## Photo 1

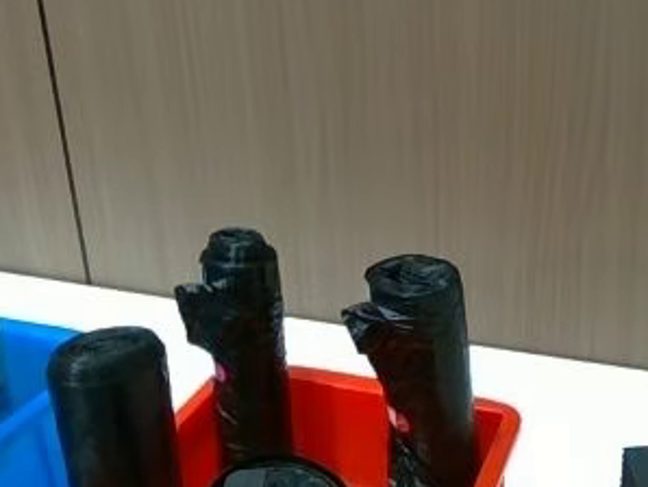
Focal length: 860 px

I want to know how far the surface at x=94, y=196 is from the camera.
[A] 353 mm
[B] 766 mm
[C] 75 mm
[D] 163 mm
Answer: B
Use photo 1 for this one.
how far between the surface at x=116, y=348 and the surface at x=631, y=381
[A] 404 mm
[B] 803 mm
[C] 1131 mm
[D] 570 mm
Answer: A
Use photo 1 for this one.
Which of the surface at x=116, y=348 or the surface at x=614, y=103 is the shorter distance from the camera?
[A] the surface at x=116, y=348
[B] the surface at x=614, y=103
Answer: A
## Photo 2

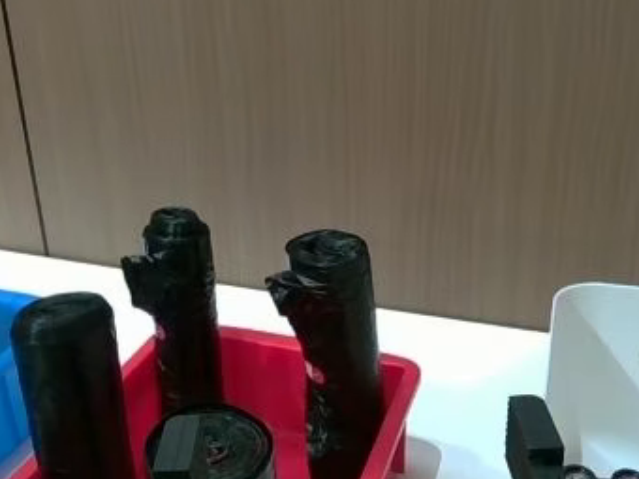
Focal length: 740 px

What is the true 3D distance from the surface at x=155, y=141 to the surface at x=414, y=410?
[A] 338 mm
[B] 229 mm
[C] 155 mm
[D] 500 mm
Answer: A
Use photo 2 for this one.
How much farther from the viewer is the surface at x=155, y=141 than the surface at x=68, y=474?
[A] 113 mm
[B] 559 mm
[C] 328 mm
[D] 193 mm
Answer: C
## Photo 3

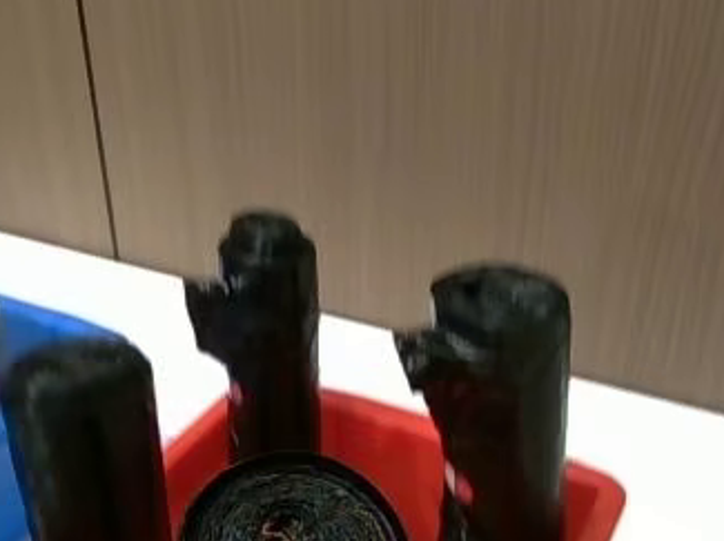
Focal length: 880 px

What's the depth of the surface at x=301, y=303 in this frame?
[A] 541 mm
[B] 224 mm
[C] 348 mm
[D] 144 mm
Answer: C
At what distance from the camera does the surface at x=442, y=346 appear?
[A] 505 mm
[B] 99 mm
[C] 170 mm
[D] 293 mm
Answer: D
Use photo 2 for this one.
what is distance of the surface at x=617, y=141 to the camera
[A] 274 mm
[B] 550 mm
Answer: B
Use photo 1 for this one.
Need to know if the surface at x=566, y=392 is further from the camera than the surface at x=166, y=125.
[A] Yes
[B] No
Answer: B
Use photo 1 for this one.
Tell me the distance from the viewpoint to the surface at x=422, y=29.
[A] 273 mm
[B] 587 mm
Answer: B
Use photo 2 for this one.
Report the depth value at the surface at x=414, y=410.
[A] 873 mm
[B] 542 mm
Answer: B
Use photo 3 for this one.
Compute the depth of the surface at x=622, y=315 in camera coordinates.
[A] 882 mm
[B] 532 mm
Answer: B
